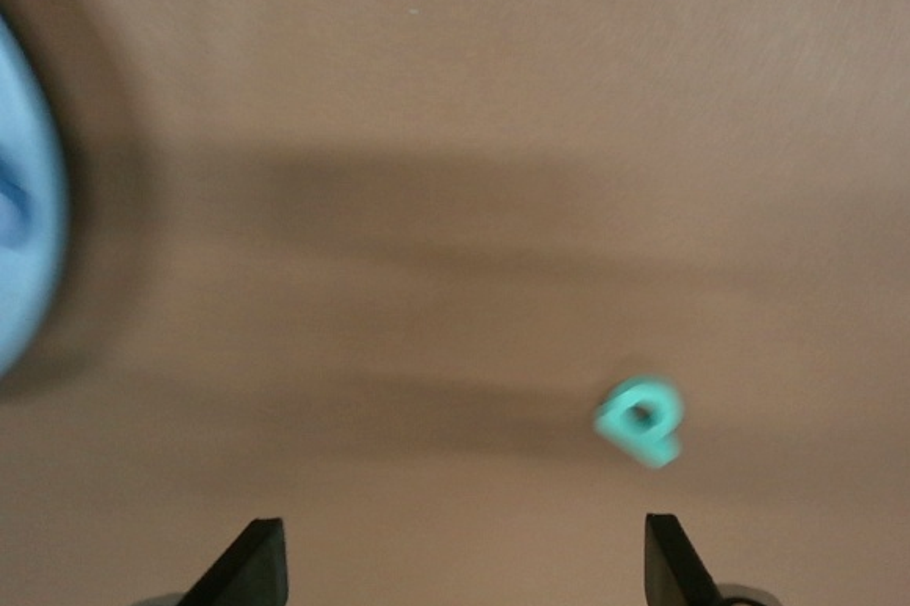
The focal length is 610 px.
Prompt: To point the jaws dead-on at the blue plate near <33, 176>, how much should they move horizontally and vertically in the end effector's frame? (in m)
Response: Go 0.151 m to the left and 0.099 m up.

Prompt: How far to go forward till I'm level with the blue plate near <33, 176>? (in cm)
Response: 5.0 cm along the approach axis.

